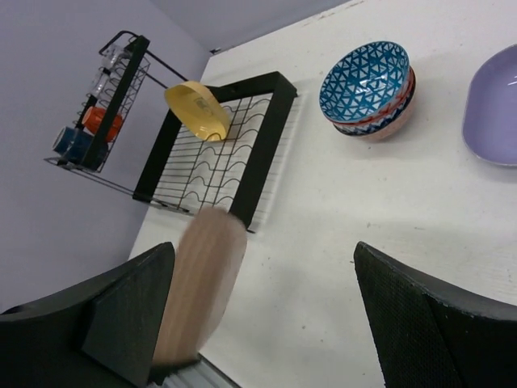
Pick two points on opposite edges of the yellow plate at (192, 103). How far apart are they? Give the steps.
Real size ≈ 14.4 cm
Edges: (176, 86), (224, 137)
Size in pixels = √((224 − 176)² + (137 − 86)²) = 70 px
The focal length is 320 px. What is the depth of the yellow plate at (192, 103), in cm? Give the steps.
Depth = focal length × real size / size in pixels = 320 × 14.4 / 70 = 65.8 cm
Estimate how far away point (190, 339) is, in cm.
24.3
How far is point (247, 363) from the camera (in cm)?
46.1
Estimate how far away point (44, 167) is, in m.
0.730
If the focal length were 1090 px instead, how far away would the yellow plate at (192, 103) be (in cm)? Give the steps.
Depth = focal length × real size / size in pixels = 1090 × 14.4 / 70 = 224.2 cm
